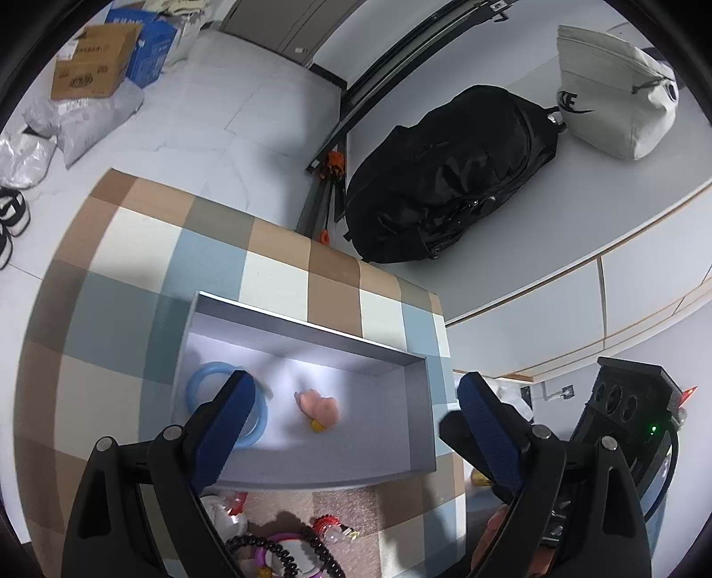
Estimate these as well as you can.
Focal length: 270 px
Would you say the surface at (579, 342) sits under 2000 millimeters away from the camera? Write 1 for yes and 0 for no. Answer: 1
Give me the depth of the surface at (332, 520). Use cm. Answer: 16.6 centimeters
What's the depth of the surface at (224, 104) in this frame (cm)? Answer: 86.3 centimeters
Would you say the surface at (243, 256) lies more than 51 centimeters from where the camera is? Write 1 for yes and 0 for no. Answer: 0
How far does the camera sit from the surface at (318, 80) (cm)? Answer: 158.7 centimeters
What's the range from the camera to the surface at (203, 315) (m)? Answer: 0.146 meters
